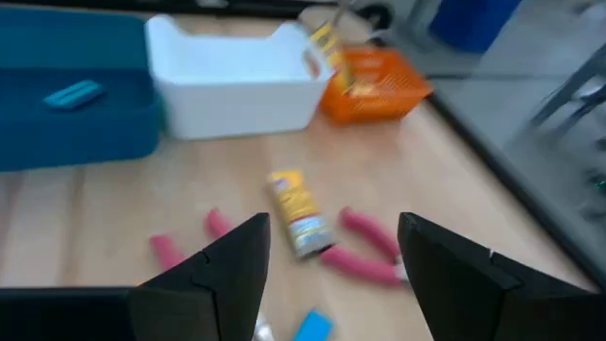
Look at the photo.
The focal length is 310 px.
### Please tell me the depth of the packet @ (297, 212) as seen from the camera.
0.30 m.

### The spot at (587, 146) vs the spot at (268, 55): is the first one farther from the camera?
Yes.

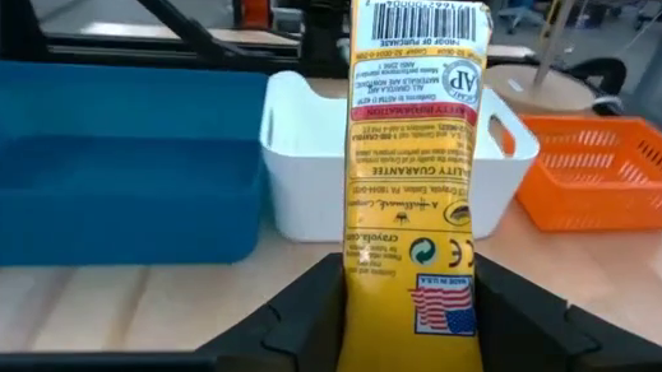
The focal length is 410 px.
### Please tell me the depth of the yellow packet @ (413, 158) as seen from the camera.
0.09 m.

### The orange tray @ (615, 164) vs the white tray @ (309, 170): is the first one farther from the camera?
Yes.

